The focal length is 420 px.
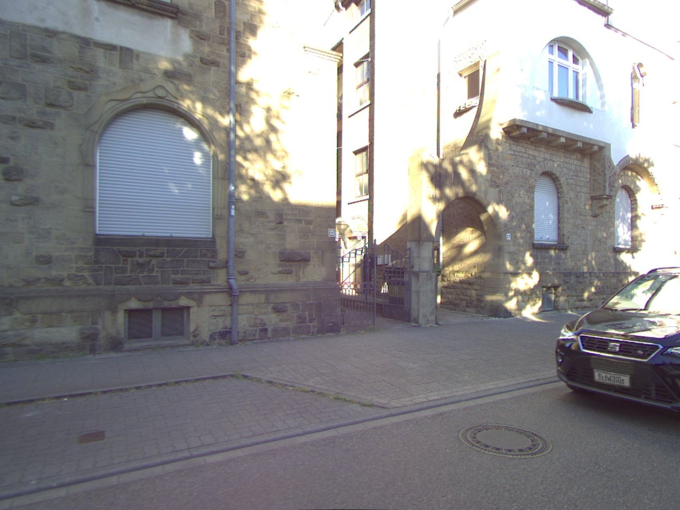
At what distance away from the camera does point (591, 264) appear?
1313 centimetres

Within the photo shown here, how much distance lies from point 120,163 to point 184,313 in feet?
8.48

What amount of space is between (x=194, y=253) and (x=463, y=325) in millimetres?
6004

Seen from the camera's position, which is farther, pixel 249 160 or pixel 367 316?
pixel 367 316

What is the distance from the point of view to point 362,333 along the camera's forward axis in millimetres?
8407

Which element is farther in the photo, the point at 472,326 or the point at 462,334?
the point at 472,326

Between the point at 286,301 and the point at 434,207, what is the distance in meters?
4.26

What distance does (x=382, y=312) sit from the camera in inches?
421

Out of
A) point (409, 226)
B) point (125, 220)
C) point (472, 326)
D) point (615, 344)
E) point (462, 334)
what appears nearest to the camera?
point (615, 344)

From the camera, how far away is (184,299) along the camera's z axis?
7095 millimetres

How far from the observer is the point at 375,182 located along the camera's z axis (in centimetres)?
1607

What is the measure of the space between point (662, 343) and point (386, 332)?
515cm

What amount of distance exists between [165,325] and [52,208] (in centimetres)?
238

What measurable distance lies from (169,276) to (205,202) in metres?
1.39

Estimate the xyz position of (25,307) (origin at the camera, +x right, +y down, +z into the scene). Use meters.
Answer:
(-4.46, 0.72, 6.01)

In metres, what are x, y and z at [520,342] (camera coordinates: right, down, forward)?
(3.42, 1.58, 7.83)

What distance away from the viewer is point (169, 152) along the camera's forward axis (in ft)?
23.9

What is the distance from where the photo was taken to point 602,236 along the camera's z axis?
1345 centimetres

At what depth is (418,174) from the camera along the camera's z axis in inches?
382

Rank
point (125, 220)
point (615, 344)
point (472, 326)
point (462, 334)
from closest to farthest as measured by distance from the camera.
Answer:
point (615, 344)
point (125, 220)
point (462, 334)
point (472, 326)

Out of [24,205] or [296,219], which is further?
[296,219]

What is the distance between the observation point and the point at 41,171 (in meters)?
6.18

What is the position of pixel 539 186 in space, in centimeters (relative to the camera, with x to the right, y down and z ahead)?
(587, -194, 1226)
